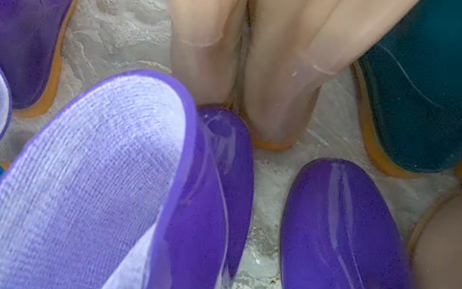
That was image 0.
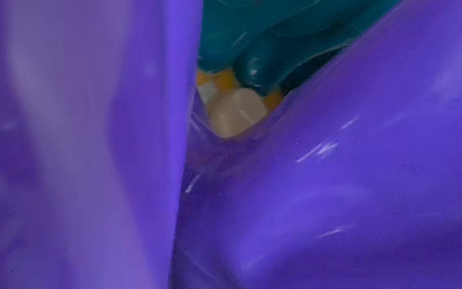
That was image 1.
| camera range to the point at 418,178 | 196 millimeters. |
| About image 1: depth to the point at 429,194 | 194 millimeters. |
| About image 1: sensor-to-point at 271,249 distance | 230 millimeters. |
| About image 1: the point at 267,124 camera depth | 245 millimeters. |
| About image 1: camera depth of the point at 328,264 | 217 millimeters. |
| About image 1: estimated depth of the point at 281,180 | 224 millimeters. |
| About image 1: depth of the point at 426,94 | 191 millimeters. |
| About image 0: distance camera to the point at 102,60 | 415 millimeters. |
